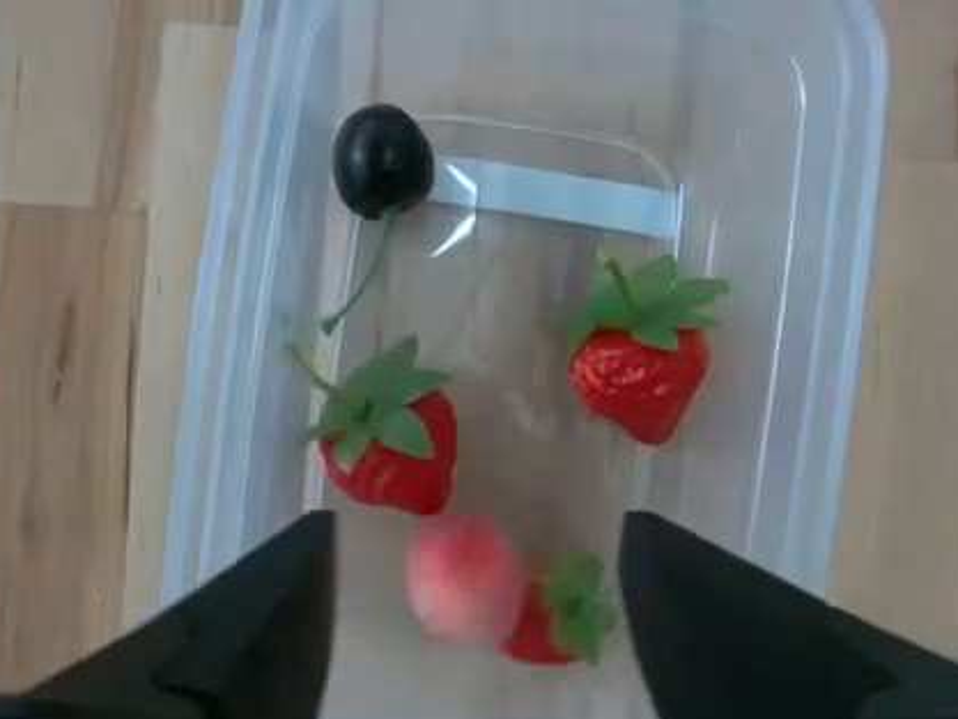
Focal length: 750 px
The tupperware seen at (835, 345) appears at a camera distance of 5.6in.
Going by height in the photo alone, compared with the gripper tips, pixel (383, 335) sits higher.
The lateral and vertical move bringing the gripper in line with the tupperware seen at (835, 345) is 2.7in to the right and 0.8in up.
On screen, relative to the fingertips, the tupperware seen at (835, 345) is higher.
